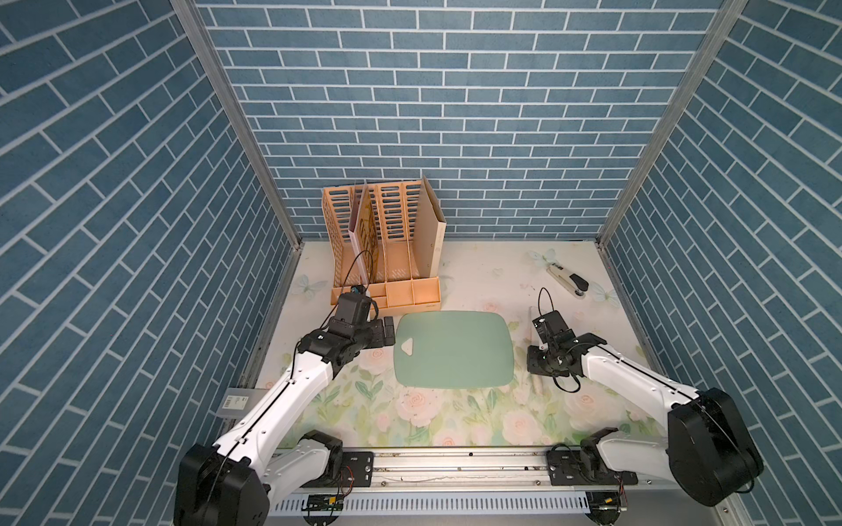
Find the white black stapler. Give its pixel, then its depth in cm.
(572, 283), 107.4 cm
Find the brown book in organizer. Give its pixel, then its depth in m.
(362, 225), 0.901 m
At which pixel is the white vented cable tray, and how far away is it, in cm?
(285, 502), 52.1 cm
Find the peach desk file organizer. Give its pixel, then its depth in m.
(387, 241), 1.206 m
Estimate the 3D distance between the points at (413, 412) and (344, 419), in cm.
17.7
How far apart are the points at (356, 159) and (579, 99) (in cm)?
66.2
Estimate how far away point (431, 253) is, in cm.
93.3
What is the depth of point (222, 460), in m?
0.409
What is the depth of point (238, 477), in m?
0.382
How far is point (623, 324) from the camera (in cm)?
101.6
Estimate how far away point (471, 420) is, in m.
0.827
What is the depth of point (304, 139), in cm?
96.4
